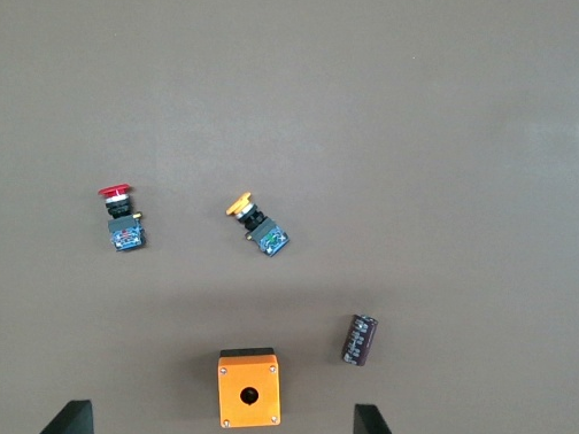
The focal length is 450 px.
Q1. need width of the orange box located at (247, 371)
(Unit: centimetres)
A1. 7.2cm

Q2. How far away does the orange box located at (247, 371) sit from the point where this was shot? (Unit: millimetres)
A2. 531mm

